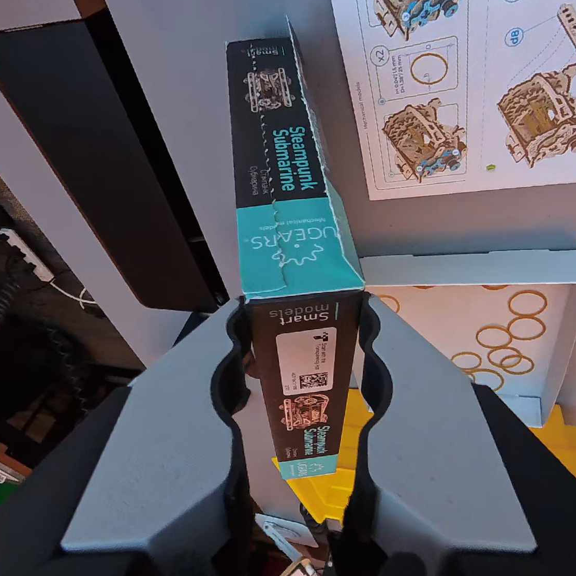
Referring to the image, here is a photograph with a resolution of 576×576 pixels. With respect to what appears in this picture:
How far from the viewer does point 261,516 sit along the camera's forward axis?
1025 mm

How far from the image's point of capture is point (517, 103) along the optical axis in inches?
9.12

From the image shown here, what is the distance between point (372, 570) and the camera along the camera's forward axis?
692mm

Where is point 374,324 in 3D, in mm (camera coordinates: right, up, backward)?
(25, -12, -116)

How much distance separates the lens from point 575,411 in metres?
0.39

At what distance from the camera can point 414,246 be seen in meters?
0.31

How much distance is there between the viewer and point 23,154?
1.200ft

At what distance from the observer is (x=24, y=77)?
0.31 m

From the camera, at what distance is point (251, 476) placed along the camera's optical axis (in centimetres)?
80.8

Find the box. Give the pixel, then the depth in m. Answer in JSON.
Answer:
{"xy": [290, 186], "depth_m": 0.152}

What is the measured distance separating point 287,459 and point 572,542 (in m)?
0.15

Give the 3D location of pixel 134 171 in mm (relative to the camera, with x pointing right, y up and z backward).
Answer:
(-116, 85, -342)
